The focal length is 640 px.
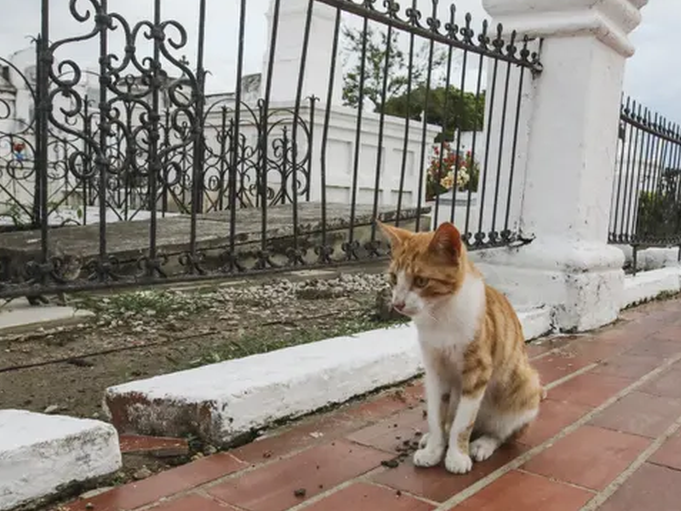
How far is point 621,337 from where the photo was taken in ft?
11.6

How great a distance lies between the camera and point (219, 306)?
15.2 feet

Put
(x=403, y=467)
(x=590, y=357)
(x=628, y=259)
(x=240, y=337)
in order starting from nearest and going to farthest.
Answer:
(x=403, y=467) < (x=590, y=357) < (x=240, y=337) < (x=628, y=259)

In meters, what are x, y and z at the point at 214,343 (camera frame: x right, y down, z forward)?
(-0.69, 0.50, 3.55)

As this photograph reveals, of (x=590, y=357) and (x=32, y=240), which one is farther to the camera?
(x=32, y=240)

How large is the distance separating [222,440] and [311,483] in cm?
36

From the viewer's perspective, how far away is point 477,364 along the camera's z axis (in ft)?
5.96

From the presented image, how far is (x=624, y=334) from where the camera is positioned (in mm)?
3618

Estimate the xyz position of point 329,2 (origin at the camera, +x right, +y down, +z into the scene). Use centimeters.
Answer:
(-4, -98, 261)

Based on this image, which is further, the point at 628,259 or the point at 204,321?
the point at 628,259

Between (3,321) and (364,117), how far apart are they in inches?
196

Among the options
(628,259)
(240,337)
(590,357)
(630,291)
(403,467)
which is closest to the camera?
(403,467)

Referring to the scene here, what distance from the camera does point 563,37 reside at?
3.58 m

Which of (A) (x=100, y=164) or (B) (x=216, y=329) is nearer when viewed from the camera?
(A) (x=100, y=164)

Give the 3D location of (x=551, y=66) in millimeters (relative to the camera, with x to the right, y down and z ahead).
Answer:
(1179, -1035, 3617)

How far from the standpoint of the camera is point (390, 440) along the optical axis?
202 centimetres

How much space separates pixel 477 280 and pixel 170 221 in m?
3.94

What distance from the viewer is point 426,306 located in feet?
5.82

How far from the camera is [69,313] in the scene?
4.04 m

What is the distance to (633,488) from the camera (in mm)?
1648

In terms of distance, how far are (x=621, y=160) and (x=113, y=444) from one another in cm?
455

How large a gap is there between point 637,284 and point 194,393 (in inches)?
148

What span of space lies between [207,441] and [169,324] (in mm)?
2207
